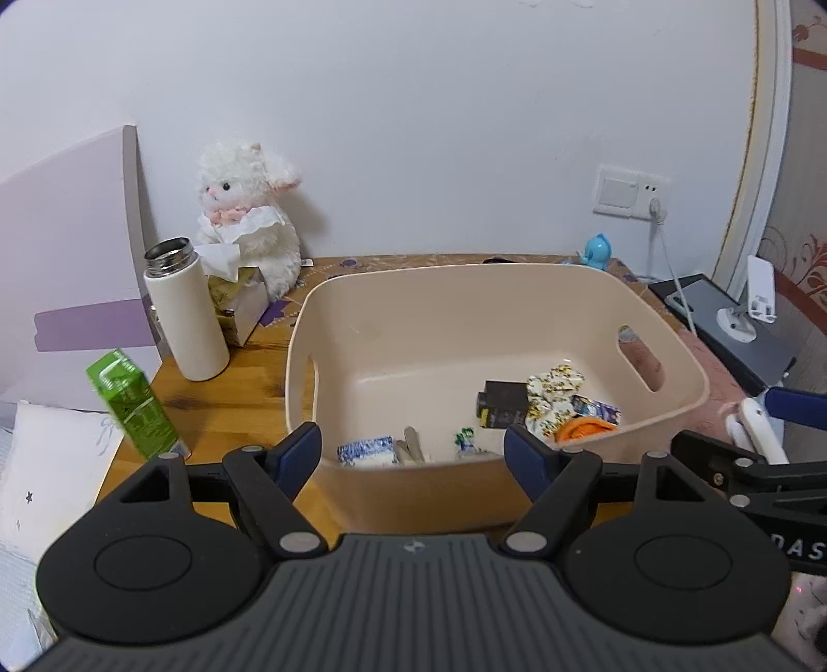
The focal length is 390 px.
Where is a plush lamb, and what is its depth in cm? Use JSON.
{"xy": [248, 217], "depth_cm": 44.7}
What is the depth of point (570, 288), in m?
0.362
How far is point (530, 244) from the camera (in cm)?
64.2
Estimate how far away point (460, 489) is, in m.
0.196
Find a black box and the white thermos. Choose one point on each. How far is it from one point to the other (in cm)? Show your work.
Black box: pixel (502, 411), depth ≈ 32.3 cm
White thermos: pixel (186, 321), depth ≈ 33.9 cm
Difference across the image ≈ 31.5 cm
Depth difference = 33.9 - 32.3 = 1.6 cm
Distance = √(difference across the image² + depth difference²) = √(31.5² + 1.6²) = 31.5 cm
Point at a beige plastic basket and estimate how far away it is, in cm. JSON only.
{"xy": [517, 290], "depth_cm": 35.9}
